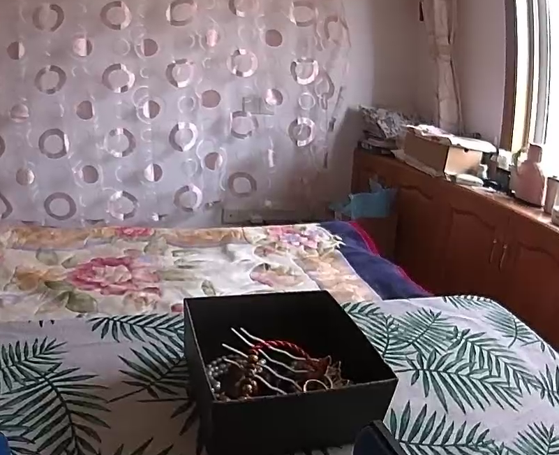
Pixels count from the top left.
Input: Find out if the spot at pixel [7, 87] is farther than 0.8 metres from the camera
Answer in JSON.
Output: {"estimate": true}
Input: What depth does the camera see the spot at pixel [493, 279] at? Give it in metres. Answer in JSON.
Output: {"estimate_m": 1.50}
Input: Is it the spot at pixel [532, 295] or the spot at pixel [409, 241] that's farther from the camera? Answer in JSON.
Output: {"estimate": "spot at pixel [409, 241]"}
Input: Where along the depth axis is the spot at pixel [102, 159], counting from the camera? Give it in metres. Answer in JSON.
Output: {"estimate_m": 1.94}
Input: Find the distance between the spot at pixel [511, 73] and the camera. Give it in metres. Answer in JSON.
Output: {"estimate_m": 1.78}
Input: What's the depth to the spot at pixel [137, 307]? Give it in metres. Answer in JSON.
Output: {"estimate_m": 0.94}
